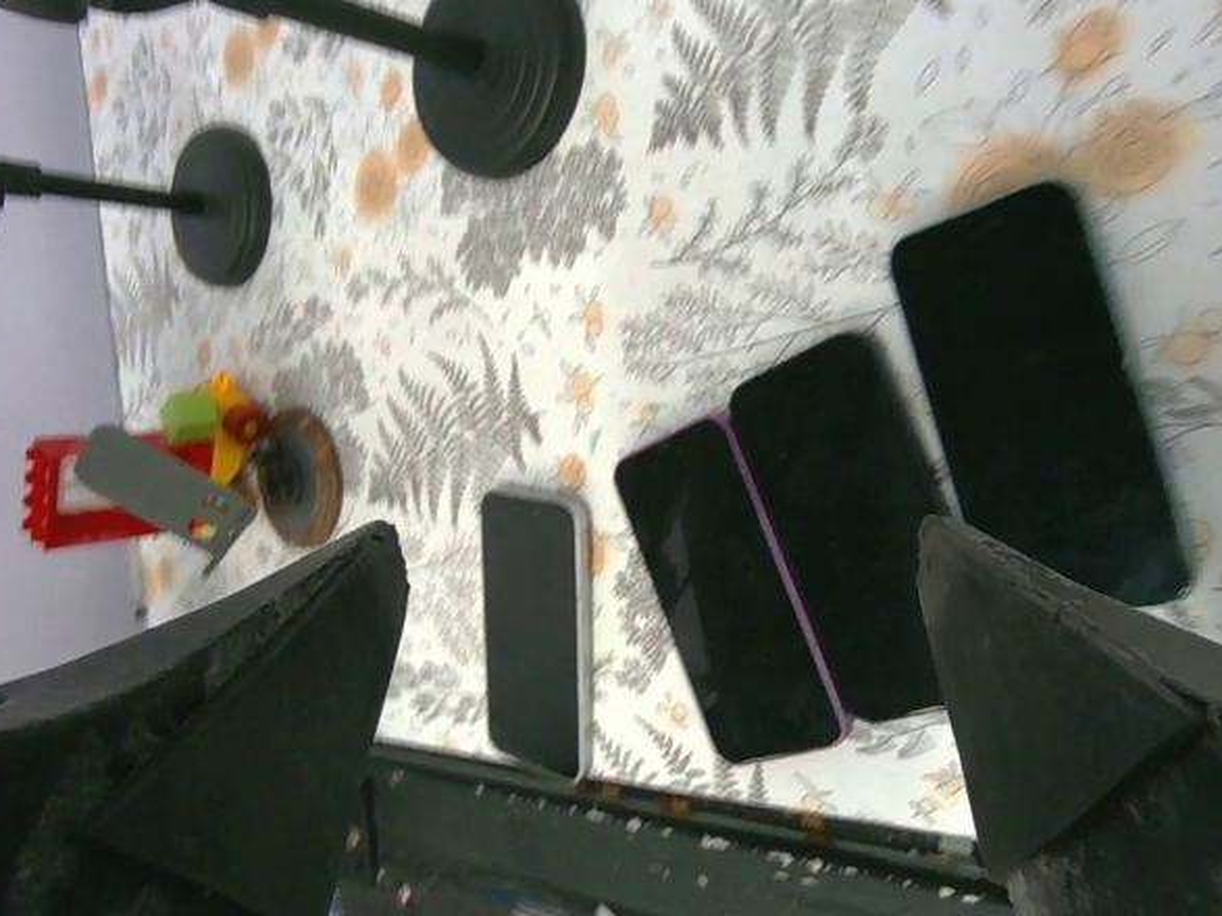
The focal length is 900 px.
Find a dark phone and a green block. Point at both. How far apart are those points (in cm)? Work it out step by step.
Dark phone: pixel (821, 417), depth ≈ 35.7 cm
Green block: pixel (188, 411), depth ≈ 58.9 cm
Difference across the image ≈ 37.6 cm
Depth difference = 58.9 − 35.7 = 23.2 cm
Straight-line distance = √(difference across the image² + depth difference²) = √(37.6² + 23.2²) = 44.2 cm
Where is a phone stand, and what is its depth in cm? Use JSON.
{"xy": [494, 46], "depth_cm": 43.9}
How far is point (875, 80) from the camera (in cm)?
34.4
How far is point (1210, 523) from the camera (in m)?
0.287
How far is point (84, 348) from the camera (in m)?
0.833
